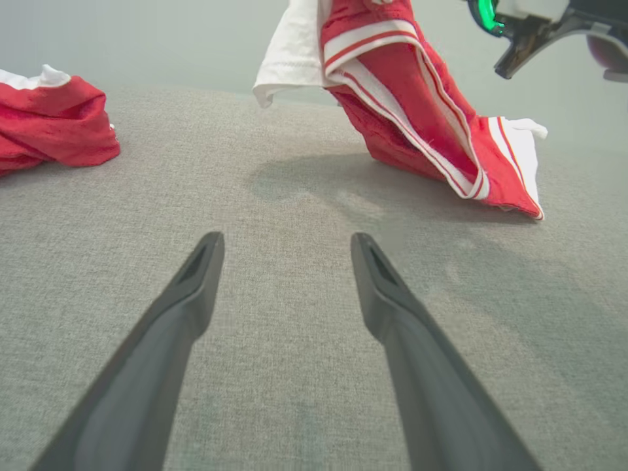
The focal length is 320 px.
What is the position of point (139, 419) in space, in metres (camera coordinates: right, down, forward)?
(-0.032, 0.034, 0.055)

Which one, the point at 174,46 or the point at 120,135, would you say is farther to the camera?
the point at 174,46

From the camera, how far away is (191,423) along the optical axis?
148mm

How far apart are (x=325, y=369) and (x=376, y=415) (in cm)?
3.3

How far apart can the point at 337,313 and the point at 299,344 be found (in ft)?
0.104

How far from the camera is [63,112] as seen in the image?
0.209 metres

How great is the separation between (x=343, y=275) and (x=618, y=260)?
250mm

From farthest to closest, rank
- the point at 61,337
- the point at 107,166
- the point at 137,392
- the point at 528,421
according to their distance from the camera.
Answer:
the point at 107,166
the point at 528,421
the point at 61,337
the point at 137,392

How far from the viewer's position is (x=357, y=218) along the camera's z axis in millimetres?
259

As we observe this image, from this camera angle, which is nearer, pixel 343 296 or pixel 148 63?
pixel 343 296

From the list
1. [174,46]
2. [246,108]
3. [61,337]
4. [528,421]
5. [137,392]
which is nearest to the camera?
[137,392]

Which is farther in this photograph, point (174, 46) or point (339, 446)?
point (174, 46)

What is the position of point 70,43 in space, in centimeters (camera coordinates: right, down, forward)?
(-45.3, -36.1, 52.1)

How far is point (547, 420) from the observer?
0.187 metres

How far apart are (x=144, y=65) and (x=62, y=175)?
17.44 inches

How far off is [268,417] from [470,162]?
0.238 meters

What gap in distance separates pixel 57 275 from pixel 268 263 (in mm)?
131

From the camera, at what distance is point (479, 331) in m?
0.212

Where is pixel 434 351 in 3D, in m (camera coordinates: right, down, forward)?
(0.025, 0.024, 0.069)

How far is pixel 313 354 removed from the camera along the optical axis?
181 mm

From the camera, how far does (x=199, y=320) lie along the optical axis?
0.264 feet

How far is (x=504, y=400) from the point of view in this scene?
18.8 centimetres

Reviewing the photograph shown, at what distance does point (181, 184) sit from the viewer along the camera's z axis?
25.0 cm
